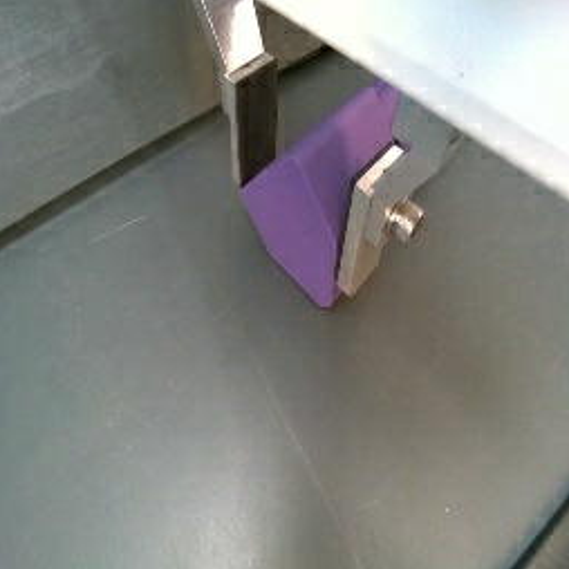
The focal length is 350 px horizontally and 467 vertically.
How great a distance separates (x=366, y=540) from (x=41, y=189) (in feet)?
0.63

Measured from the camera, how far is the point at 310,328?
6.00 inches

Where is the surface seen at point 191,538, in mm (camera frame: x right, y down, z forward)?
(-33, 67, 122)

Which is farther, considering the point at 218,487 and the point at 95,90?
the point at 95,90

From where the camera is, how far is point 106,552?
0.397 feet

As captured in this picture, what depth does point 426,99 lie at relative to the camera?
0.232 ft

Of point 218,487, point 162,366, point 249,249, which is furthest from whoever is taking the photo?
point 249,249

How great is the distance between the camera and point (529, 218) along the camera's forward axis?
0.17m

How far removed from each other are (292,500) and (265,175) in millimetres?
93

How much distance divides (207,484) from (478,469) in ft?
0.33

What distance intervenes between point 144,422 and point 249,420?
43mm

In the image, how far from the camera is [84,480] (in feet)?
0.43

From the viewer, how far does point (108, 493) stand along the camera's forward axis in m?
0.13

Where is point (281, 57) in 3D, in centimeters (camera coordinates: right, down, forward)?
(-0.2, -10.4, 21.2)

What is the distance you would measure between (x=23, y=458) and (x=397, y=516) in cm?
14.4

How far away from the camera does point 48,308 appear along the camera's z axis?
163 millimetres

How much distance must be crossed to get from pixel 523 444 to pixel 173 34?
21.7 centimetres

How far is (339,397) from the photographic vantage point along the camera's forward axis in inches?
5.50

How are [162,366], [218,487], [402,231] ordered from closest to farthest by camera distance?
[402,231] → [218,487] → [162,366]

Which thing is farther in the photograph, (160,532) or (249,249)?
(249,249)

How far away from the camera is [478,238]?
16.7 cm

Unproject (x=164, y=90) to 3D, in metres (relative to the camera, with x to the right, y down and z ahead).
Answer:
(-0.066, -0.080, 0.191)
